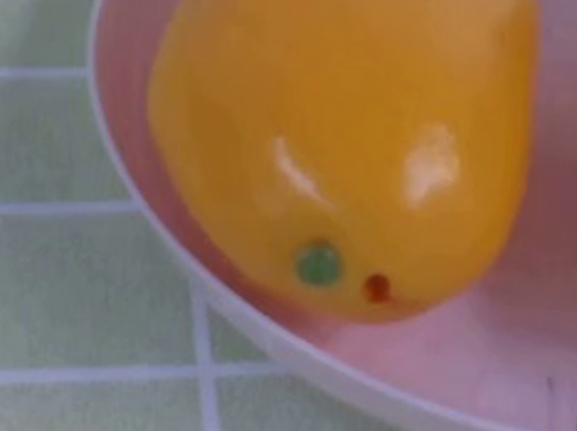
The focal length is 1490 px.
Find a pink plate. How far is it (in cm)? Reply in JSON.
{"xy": [479, 375], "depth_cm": 25.7}
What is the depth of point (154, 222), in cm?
26.0
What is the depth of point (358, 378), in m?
0.232
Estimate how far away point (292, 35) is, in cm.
23.7
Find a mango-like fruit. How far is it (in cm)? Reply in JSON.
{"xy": [348, 55], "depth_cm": 23.2}
